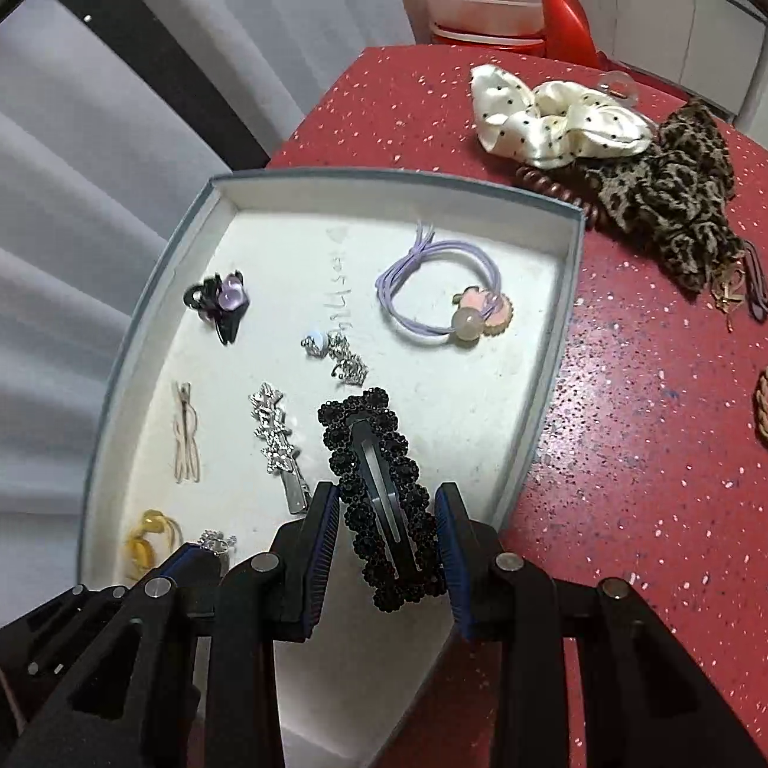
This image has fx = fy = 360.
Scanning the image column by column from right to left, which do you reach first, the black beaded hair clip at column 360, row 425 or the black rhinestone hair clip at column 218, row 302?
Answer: the black beaded hair clip
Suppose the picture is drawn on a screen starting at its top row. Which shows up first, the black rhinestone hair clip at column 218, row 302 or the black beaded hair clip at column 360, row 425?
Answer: the black rhinestone hair clip
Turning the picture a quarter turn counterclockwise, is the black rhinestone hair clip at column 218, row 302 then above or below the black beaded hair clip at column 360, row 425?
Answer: below
